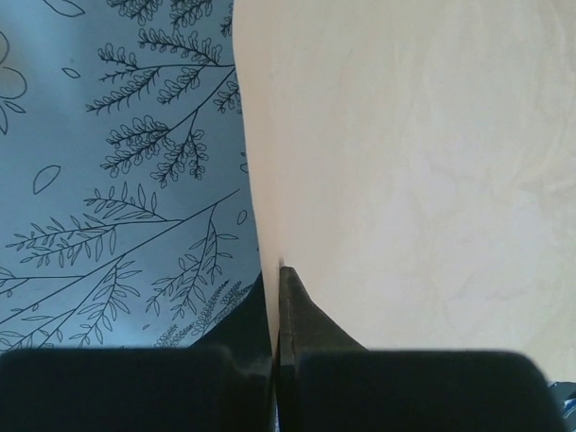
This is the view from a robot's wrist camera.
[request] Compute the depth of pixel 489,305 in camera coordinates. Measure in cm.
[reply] 27.7 cm.
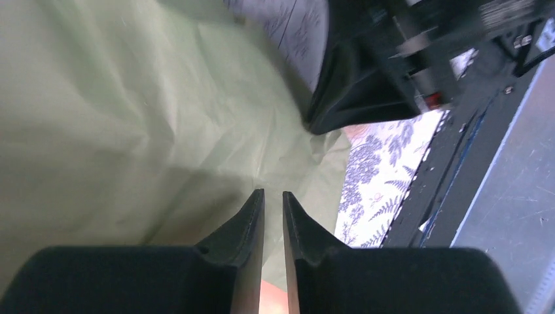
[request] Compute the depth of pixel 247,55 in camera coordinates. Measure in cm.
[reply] 19.8 cm.
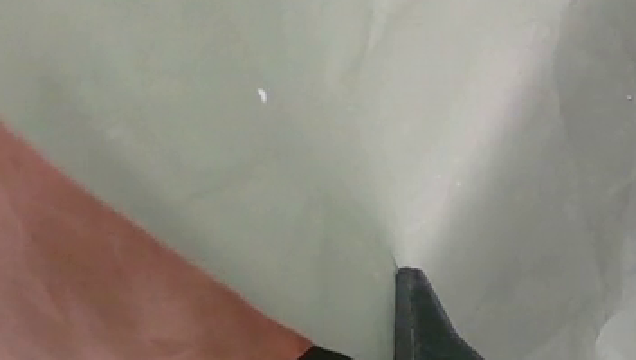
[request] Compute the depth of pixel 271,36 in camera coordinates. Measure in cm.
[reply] 14.9 cm.
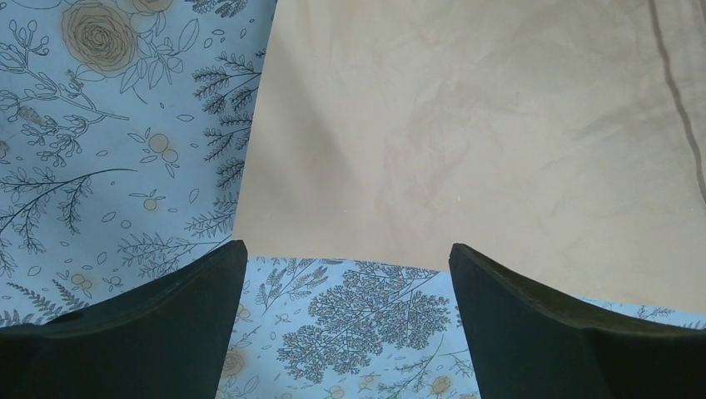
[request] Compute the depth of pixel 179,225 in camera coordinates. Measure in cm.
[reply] 24.4 cm.
